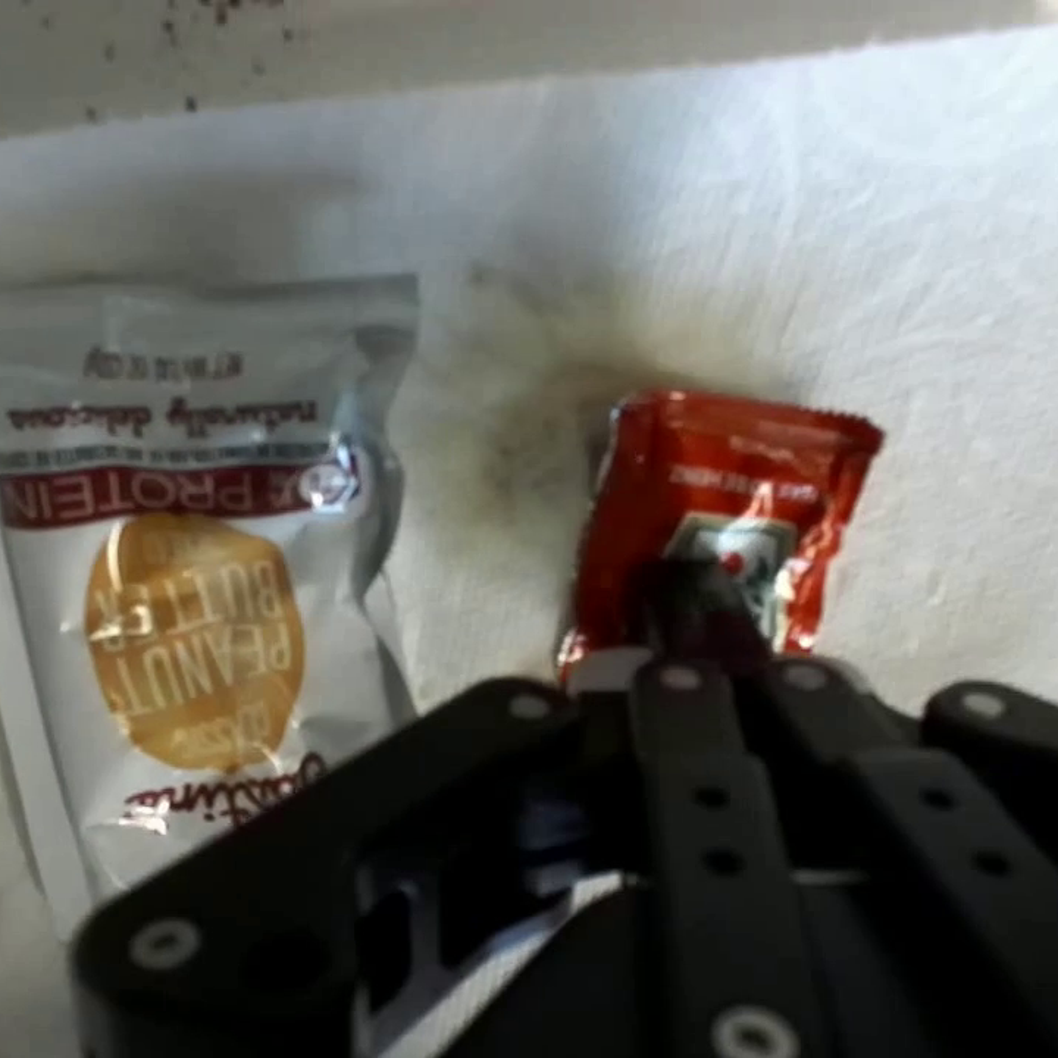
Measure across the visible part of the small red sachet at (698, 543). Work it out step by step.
Real span ≈ 3.7 cm
Endpoints: (589, 519), (826, 572)
Span in the image = √((826 - 589)² + (572 - 519)²) = 243 px
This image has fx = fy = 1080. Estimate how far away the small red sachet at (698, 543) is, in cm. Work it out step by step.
Distance = focal length · real span / span in the image = 1080 · 3.7 / 243 = 16.4 cm
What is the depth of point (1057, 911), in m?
0.082
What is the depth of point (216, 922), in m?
0.089
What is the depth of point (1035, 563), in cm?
17.1
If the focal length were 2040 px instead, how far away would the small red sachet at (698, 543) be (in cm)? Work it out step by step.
Distance = focal length · real span / span in the image = 2040 · 3.7 / 243 = 31.1 cm
